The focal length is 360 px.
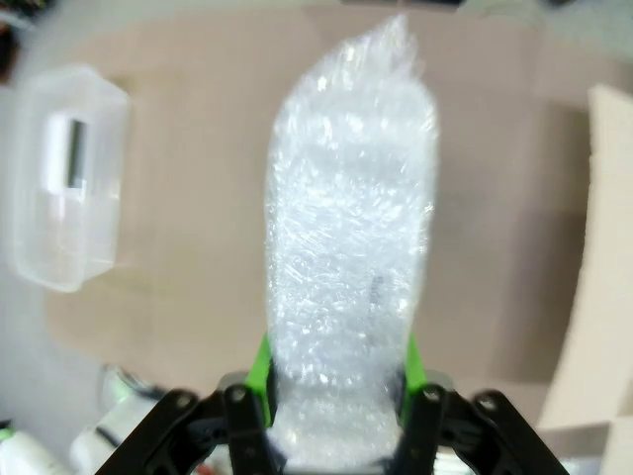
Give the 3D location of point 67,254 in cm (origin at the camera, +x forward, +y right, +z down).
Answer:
(54.3, -45.5, 1.7)

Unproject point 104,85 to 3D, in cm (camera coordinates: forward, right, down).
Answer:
(40.3, -29.7, -22.4)

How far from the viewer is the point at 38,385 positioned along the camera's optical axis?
1.86 metres

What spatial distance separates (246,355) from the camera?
482mm

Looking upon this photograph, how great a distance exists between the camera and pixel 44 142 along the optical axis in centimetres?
47.5

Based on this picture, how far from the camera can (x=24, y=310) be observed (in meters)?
1.80

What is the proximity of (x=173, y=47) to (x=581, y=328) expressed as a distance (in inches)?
25.00

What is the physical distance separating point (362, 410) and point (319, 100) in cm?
10.5

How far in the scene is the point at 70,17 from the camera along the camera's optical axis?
4.791ft

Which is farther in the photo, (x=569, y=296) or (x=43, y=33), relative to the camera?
(x=43, y=33)

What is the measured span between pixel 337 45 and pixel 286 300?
1.332 ft

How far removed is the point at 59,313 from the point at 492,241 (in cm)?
75.3

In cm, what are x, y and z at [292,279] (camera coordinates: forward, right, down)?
(11.3, -0.8, 1.1)

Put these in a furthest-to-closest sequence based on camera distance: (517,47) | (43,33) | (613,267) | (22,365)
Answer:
(22,365) → (43,33) → (517,47) → (613,267)

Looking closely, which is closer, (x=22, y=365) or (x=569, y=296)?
(x=569, y=296)

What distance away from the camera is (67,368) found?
5.677 feet

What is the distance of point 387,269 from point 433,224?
1.067 ft

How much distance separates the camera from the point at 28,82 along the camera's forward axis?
5.206ft

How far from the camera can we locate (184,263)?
1.606 ft

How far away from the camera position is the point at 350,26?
1.326 feet

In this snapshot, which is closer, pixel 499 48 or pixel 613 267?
pixel 613 267

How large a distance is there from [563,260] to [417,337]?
0.21 meters

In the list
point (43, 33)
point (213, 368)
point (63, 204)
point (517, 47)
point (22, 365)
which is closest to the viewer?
point (517, 47)
